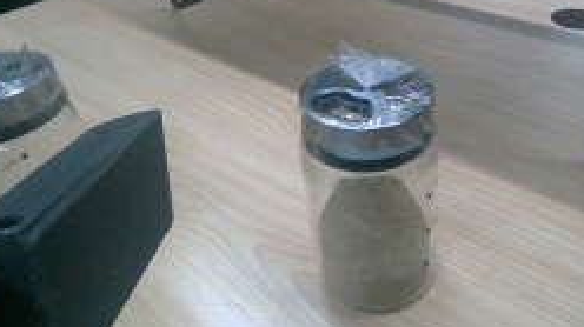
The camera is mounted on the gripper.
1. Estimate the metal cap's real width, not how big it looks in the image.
Approximately 6 centimeters.
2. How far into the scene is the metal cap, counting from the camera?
Looks like 22 centimeters.
